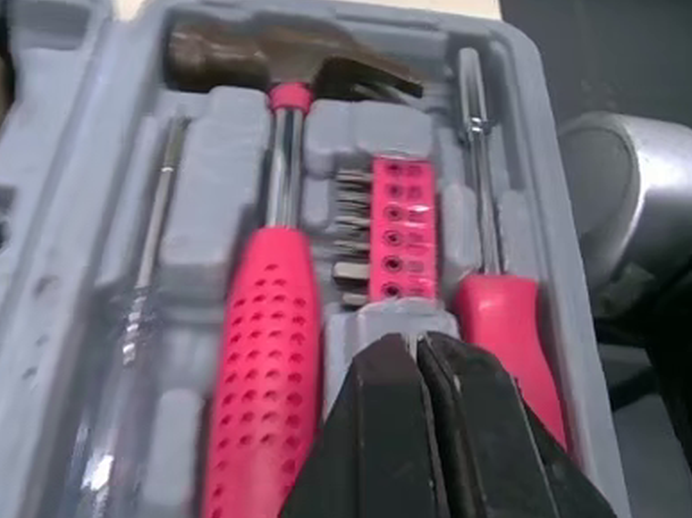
Quick one: depth of the pink bit holder at (401, 220)?
The pink bit holder at (401, 220) sits about 174mm away.
Give me the range from the camera to pixel (67, 254).
Depth: 152mm.
Is pixel (496, 208) located more distant from the camera compared to pixel (2, 436)?
Yes.
depth of the hammer handle at (247, 392)
The hammer handle at (247, 392) sits about 142mm away.
how far is the hammer handle at (247, 392) from the pink bit holder at (401, 220) in real life
Somewhere around 59mm.
